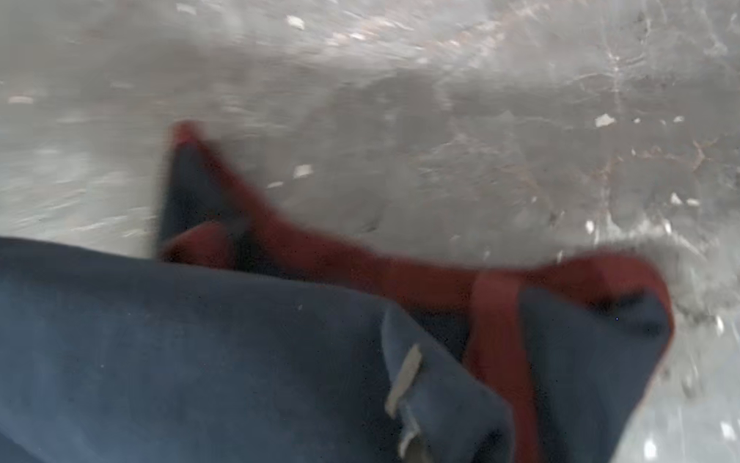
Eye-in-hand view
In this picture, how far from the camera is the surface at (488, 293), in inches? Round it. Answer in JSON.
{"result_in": 7}
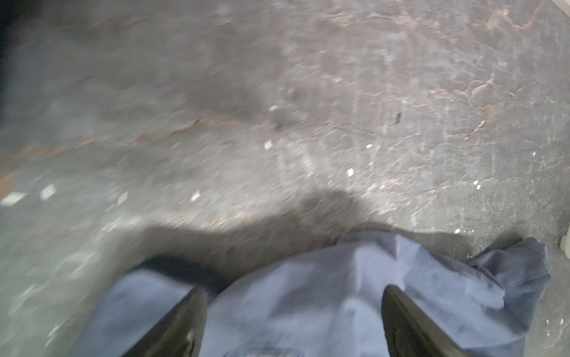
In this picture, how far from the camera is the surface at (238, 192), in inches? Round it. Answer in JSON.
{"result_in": 6}
